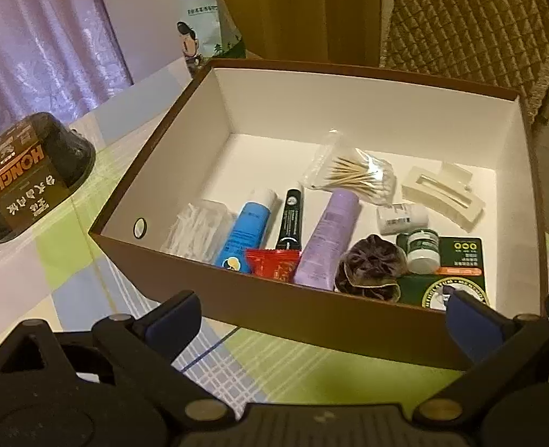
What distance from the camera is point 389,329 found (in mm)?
265

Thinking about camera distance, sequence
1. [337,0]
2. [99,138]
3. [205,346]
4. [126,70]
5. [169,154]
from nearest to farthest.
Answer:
[205,346]
[169,154]
[99,138]
[337,0]
[126,70]

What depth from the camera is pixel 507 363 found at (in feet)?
0.225

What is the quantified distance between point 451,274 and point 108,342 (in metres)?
0.340

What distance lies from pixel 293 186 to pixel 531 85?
21.20 inches

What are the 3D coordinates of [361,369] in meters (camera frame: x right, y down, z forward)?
(0.072, 0.127, 0.325)

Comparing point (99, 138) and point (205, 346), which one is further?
point (99, 138)

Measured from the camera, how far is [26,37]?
43.45 inches

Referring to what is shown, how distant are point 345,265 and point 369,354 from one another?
0.083 m

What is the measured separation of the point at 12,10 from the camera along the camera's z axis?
100.6cm

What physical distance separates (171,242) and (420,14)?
72.6 cm

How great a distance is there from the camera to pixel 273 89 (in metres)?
0.436

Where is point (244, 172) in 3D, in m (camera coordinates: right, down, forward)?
(-0.036, -0.060, 0.477)

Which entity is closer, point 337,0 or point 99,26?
point 337,0

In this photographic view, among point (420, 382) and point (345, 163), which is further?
point (345, 163)

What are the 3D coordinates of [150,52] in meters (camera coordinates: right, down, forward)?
(-0.391, -0.511, 1.109)

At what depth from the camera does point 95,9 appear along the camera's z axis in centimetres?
117.8

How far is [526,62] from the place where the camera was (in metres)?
0.605

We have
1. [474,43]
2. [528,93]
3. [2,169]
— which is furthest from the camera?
[474,43]

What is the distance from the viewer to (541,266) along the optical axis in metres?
0.229

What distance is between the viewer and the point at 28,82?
1.219 metres

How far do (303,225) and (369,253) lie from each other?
9.0cm

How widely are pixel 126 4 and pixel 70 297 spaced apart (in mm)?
948
